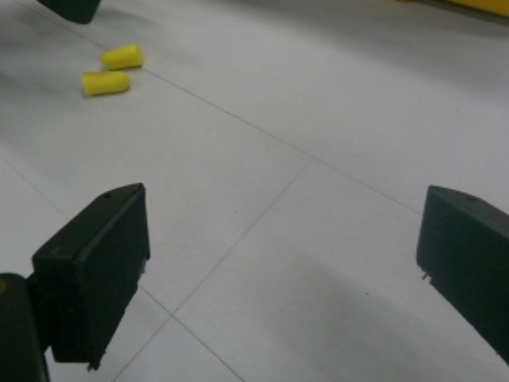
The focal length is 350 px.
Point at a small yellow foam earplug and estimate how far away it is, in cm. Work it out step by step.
Location: (101, 83)
Edges: (83, 84), (128, 81)
Span in the image = √((128 − 83)² + (84 − 81)²) = 45 px
Actual span ≈ 2.5 cm
Depth = focal length × actual span / span in the image = 350 × 2.5 / 45 = 19.4 cm
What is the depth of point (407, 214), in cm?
14.8
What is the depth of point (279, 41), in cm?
22.4
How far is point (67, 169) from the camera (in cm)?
17.5
